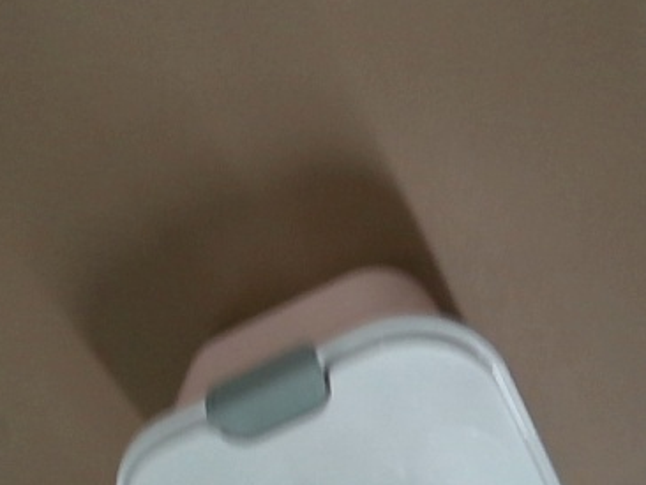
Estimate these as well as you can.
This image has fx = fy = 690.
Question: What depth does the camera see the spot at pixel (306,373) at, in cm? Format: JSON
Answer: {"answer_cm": 35.2}

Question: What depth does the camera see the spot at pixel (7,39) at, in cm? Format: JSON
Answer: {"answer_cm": 43.7}

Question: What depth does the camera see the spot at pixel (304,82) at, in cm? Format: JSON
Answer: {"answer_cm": 45.4}

